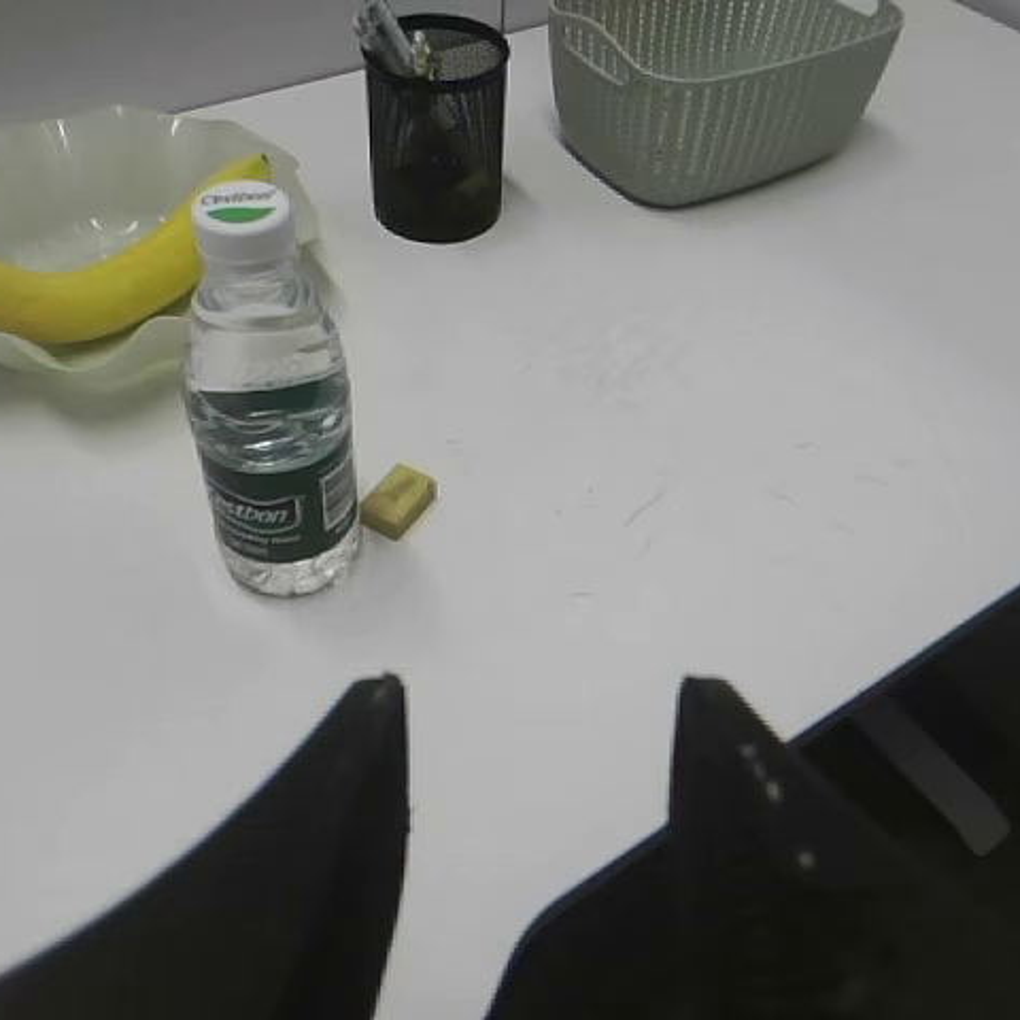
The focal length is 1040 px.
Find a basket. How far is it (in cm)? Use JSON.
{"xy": [691, 100], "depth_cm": 58.5}
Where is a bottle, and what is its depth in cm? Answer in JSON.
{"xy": [266, 381], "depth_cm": 35.4}
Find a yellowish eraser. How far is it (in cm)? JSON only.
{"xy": [409, 489], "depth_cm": 45.8}
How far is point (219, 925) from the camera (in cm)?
7.1
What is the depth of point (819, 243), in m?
0.638
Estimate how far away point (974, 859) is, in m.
1.152
